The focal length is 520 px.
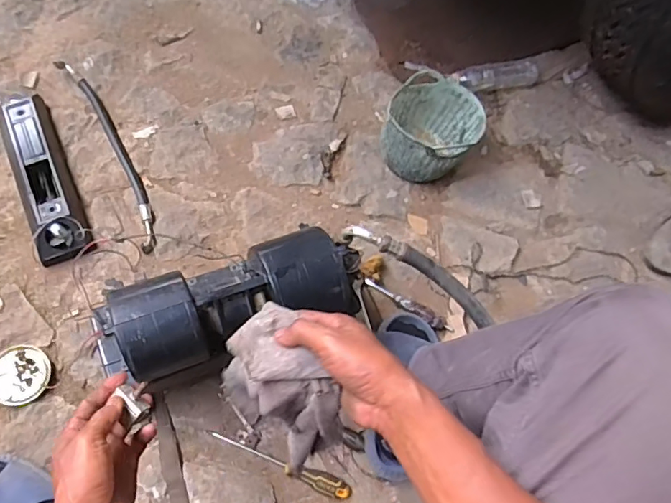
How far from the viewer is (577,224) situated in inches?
44.92

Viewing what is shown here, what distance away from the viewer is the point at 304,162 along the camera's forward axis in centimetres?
111.8

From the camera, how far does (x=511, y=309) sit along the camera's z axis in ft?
3.45

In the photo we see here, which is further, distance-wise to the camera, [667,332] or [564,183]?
[564,183]

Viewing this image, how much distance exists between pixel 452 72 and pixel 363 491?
908mm

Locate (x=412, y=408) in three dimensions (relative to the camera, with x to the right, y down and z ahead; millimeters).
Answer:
(59, 125, 414)

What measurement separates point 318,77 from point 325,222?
14.68 inches

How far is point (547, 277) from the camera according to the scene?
1.08 meters

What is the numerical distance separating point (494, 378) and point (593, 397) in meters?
0.14

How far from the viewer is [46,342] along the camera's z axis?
863mm

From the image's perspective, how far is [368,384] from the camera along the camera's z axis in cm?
42.2

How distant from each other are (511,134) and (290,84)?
0.49 meters

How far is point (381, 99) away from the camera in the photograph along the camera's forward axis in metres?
1.22

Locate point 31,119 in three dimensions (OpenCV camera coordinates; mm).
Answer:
(-608, -263, 1009)

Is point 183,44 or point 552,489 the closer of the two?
point 552,489

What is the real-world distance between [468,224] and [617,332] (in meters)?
0.67

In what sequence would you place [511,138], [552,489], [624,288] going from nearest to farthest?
[552,489], [624,288], [511,138]

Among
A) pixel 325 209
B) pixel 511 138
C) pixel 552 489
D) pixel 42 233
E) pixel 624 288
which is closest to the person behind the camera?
pixel 552 489

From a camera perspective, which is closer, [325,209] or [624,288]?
[624,288]

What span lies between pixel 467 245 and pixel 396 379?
0.70 metres

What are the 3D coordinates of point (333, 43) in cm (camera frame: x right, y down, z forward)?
(-1.4, -47.2, 128.2)

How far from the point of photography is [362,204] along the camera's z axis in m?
1.10

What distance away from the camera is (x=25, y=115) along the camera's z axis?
1.01 metres
